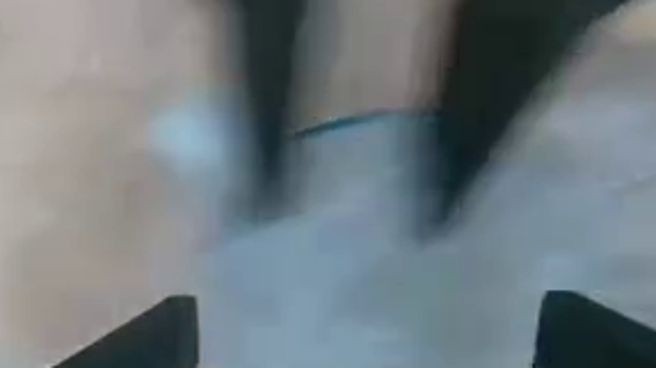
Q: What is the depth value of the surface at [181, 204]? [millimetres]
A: Roughly 271 mm.
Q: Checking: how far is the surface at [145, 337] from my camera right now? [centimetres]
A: About 9 cm from the camera.
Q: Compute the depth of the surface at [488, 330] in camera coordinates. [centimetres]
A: Looks like 29 cm.
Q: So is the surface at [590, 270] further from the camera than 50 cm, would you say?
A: no
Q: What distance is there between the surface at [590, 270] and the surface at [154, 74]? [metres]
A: I'd say 0.19 m.
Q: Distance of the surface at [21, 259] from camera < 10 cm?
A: no
